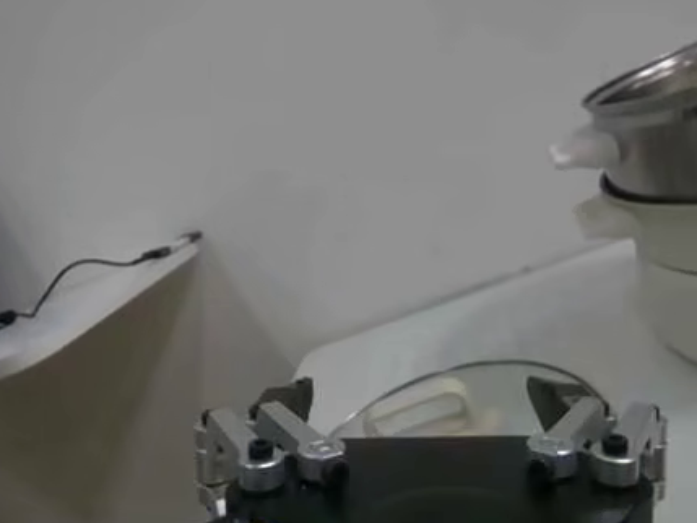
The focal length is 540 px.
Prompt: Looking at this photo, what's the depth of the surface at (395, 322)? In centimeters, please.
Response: Roughly 74 cm.

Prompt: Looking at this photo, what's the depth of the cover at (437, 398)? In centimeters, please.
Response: Roughly 41 cm.

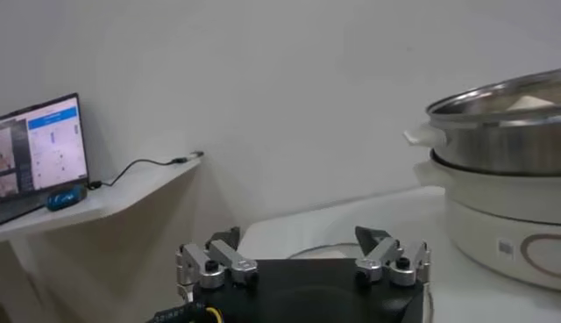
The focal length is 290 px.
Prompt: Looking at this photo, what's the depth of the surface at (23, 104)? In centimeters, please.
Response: Roughly 81 cm.

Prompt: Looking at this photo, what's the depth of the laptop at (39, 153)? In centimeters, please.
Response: Roughly 77 cm.

